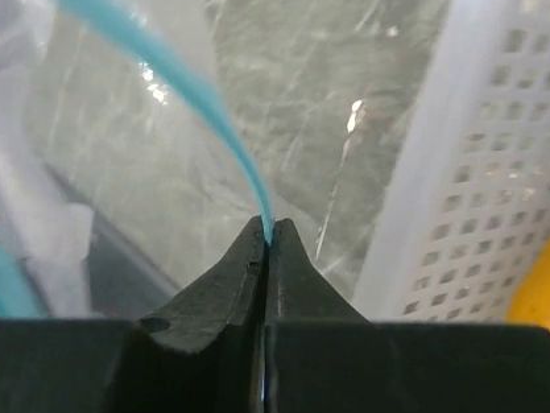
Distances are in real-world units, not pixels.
straight-line distance pixel [395, 160] to pixel [406, 12]	7.7cm
direct distance pixel [363, 308]–pixel [538, 165]	8.0cm
distance from camera to pixel [538, 165]	18.1cm
range to pixel [395, 160]	27.8cm
line length pixel [355, 172] to pixel [166, 254]	22.2cm
